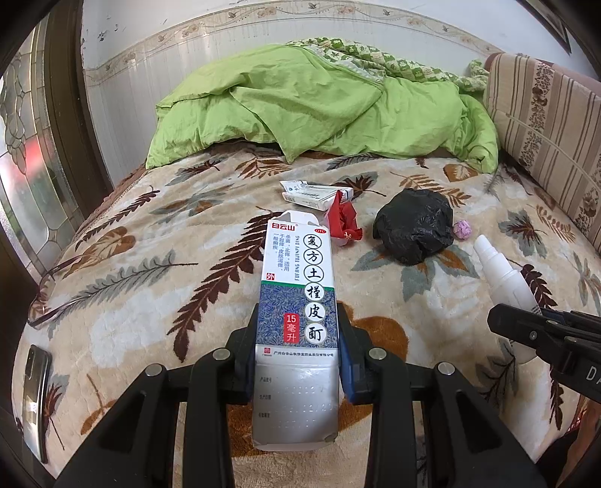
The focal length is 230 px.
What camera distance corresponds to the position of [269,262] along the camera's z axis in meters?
0.11

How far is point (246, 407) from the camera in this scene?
0.13 m

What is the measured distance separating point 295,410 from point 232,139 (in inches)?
24.30

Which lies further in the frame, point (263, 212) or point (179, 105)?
point (179, 105)

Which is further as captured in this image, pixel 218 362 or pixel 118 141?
pixel 118 141

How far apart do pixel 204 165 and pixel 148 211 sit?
0.641ft

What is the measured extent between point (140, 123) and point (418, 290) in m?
1.11

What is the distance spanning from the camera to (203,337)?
0.583ft

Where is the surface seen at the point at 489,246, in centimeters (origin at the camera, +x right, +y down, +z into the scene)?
(14.0, -0.3, 12.8)

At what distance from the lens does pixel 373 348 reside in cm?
8.1

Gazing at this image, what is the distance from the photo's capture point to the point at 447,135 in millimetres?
496

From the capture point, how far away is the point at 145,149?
30.68 inches

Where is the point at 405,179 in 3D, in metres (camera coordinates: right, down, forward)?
(0.212, -0.143, 0.414)

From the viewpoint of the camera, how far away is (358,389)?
0.217 feet

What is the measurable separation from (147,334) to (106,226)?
0.33 m

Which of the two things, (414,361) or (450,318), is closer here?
(414,361)

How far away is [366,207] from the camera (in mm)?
335
